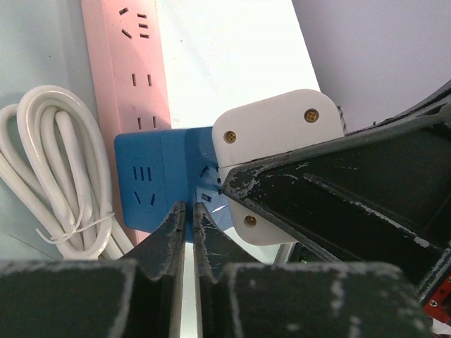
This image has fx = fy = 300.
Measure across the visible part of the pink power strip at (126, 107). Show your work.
True span ≈ 4.8 cm
Endpoints: (98, 112), (167, 102)
Span in pixels = sqrt((167 - 98)^2 + (112 - 102)^2) = 70 px
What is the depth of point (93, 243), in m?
0.17
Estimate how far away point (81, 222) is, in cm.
17.2
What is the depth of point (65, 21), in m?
0.19
